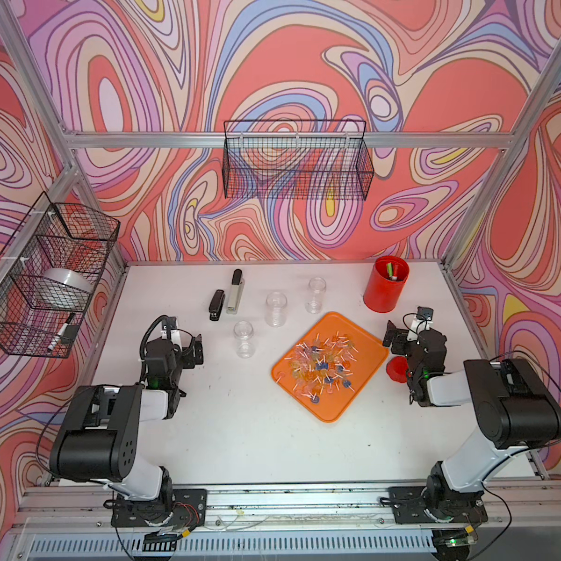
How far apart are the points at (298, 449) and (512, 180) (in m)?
0.931
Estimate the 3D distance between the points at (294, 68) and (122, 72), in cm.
40.7
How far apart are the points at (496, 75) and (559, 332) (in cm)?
61.9
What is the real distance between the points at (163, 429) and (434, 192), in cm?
103.8
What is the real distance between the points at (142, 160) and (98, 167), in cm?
13.0
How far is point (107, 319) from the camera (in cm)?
111.3
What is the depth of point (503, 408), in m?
0.484
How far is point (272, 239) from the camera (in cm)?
120.1
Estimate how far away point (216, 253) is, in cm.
124.0
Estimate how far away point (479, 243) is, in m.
1.095
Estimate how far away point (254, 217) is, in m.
1.128
